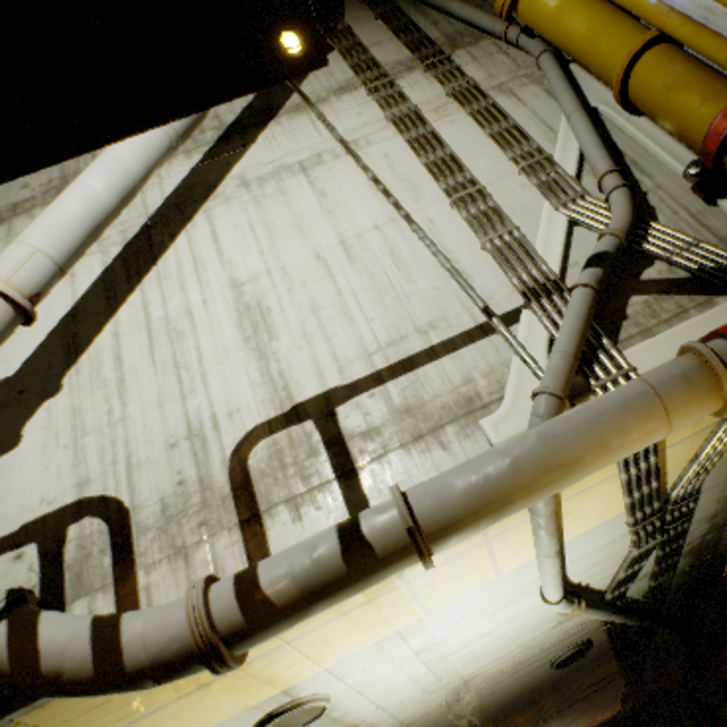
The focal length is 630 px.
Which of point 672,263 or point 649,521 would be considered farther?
point 649,521

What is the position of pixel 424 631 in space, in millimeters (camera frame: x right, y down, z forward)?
(733, 3026, 7151)

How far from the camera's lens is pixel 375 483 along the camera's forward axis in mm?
5279

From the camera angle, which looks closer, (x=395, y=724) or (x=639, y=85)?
(x=639, y=85)

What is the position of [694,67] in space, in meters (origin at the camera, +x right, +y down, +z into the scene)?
(3.47, -3.11, 6.08)

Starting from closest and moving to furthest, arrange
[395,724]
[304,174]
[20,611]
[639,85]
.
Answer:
1. [20,611]
2. [639,85]
3. [304,174]
4. [395,724]

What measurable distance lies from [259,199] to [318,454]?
12.9ft

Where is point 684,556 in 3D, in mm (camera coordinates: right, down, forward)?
(4957, 2986, 9059)

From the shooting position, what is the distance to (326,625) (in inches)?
239

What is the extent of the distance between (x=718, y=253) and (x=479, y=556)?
12.4ft

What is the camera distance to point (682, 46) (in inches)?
260

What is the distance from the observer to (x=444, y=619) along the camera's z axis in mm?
7118

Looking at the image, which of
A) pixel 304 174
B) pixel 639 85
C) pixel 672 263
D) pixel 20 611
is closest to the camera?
pixel 20 611

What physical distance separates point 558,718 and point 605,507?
10956 millimetres

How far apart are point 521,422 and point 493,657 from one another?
5.37 meters

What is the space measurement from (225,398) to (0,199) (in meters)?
5.67

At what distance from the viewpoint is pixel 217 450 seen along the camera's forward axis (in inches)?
235

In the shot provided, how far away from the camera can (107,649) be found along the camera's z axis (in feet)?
14.5

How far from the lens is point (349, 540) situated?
4.39 meters

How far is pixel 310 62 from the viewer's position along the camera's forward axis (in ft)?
11.3

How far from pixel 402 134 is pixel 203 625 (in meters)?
6.14

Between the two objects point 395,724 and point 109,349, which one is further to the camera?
point 395,724

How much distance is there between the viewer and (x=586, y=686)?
13299 millimetres
